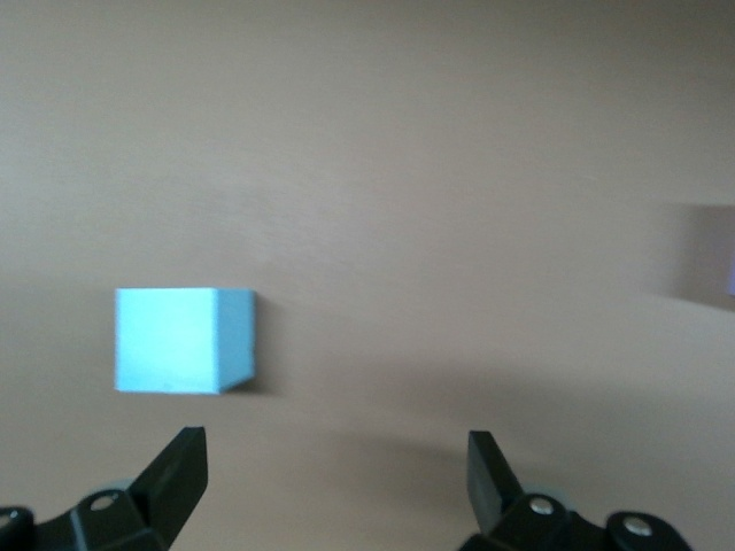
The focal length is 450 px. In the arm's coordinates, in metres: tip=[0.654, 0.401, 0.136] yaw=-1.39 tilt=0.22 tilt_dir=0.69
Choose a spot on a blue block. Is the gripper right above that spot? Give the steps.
Blue block: pixel (185, 341)
Going straight down, the gripper lands at: (375, 380)
Gap right in the picture: about -0.100 m
Gap up in the picture: about 0.031 m
Picture right, in the arm's axes = (cos(yaw), sin(yaw)) = (cos(-1.39), sin(-1.39)) = (0.180, -0.984)
Picture up, in the arm's axes = (-sin(yaw), cos(yaw)) = (0.984, 0.180)
Move = gap right * picture right + gap up * picture up = -0.100 * (0.180, -0.984) + 0.031 * (0.984, 0.180) = (0.013, 0.104) m
Target = tip + move = (0.654, 0.401) + (0.013, 0.104) = (0.667, 0.505) m
Distance to move = sqrt(0.013^2 + 0.104^2) = 0.105 m
Lined up (within 0.02 m)? 0.105 >= 0.02, so no
